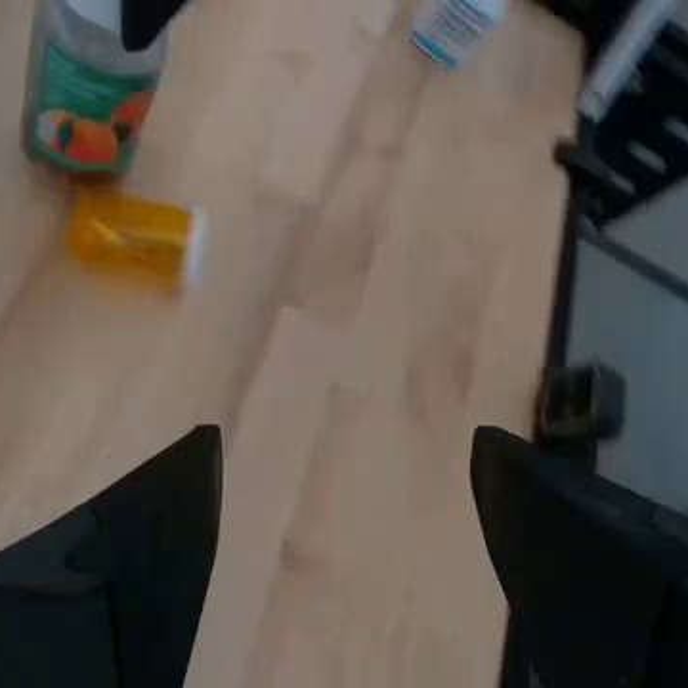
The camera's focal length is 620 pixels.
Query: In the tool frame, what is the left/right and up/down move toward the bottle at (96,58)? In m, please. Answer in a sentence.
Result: It's 0.104 m to the left and 0.085 m up in the gripper's frame.
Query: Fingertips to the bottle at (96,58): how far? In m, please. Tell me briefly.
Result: Approximately 0.252 m.
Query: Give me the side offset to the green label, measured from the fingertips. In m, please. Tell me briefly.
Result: From here, 0.112 m to the left.
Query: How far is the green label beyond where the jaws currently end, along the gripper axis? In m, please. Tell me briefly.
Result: 0.229 m ahead.
